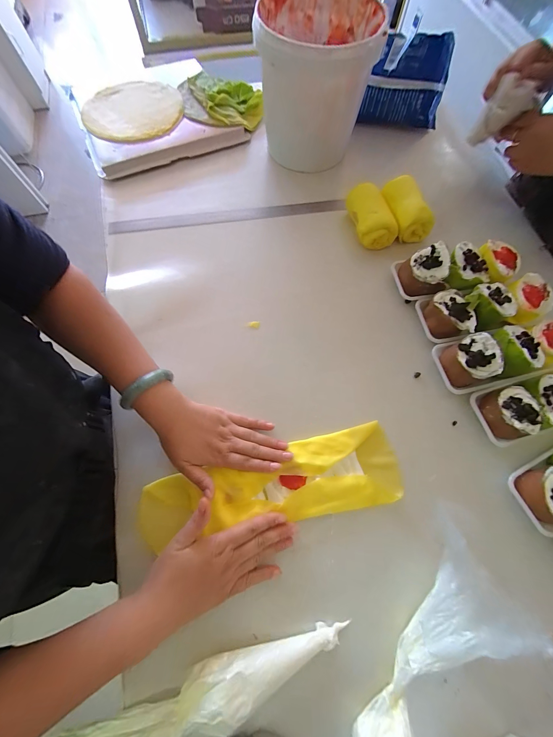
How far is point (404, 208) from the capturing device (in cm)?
48.6

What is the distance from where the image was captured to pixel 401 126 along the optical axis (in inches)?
25.37

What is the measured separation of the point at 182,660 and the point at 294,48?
0.804 meters

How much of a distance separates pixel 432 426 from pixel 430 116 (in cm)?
69.1

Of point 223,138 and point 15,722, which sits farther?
point 223,138

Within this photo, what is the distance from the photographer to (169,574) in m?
0.278

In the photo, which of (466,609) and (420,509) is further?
(420,509)

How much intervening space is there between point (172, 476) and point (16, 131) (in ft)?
8.801

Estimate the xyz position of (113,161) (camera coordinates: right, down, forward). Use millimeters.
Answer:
(-320, -405, 536)

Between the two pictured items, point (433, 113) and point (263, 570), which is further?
point (433, 113)

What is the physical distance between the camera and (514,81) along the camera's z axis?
1.414 feet

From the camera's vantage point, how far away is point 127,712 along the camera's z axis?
0.288 metres

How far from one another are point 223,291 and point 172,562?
1.259 ft

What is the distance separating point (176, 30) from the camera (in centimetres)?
136.9

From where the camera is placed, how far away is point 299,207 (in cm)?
54.1

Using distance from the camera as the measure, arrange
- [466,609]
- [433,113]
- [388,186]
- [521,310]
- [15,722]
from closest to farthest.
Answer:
[15,722]
[466,609]
[521,310]
[388,186]
[433,113]

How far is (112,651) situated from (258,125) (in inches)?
34.41

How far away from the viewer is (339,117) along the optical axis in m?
0.530

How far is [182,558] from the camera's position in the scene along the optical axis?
0.287 m

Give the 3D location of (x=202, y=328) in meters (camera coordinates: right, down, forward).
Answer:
(-0.122, -0.066, 0.452)

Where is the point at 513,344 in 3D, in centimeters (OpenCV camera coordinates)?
(33.1, -3.4, 38.3)

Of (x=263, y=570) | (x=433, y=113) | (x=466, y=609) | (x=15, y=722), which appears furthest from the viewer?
(x=433, y=113)

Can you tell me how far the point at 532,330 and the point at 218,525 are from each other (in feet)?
1.717
